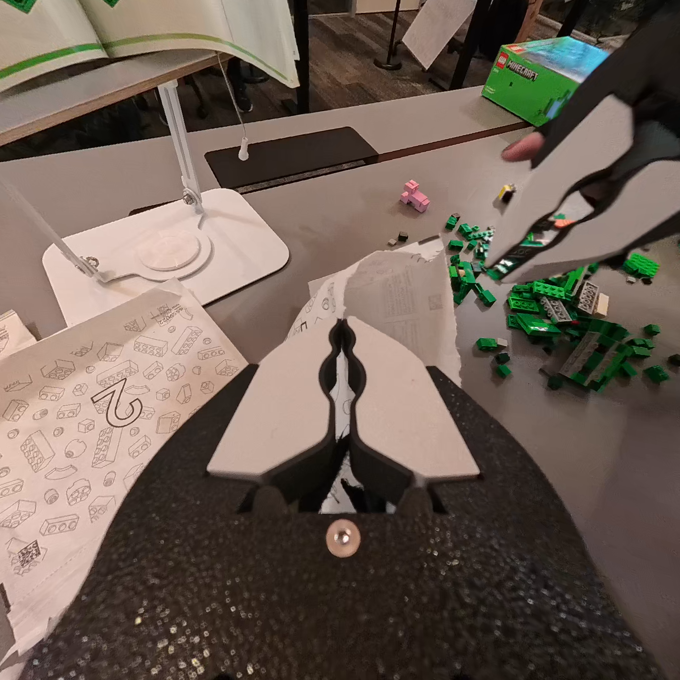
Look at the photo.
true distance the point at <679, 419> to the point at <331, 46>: 3611 mm.
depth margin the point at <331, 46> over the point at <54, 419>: 2364 mm.
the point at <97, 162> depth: 396 mm.
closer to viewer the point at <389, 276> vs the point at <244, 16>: The point at <389, 276>.
